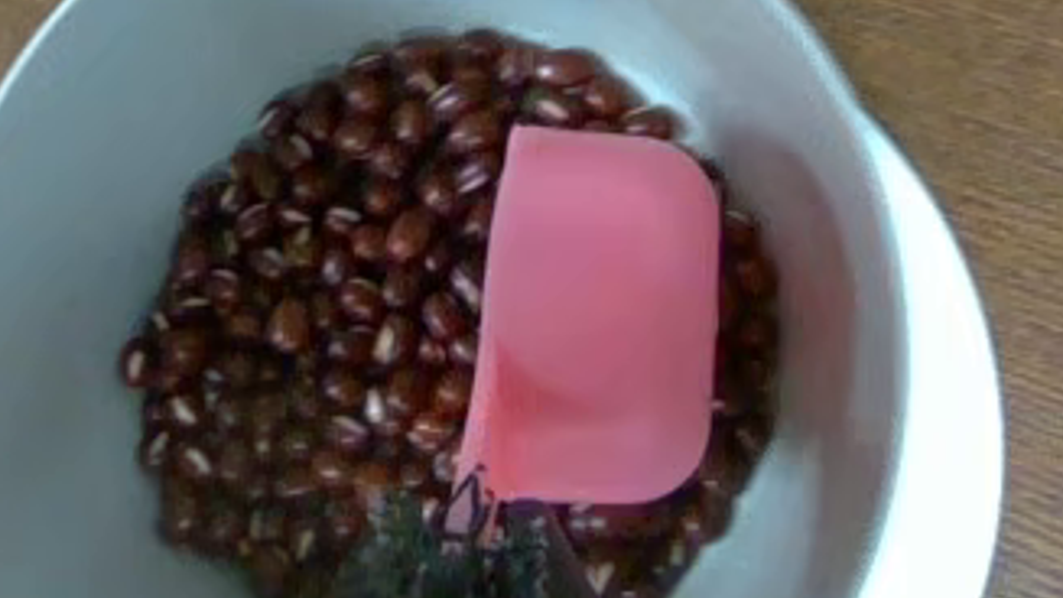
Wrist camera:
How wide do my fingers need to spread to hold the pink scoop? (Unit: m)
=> 0.025 m.
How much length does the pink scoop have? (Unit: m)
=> 0.041 m.
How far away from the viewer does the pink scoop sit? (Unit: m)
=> 0.109 m.
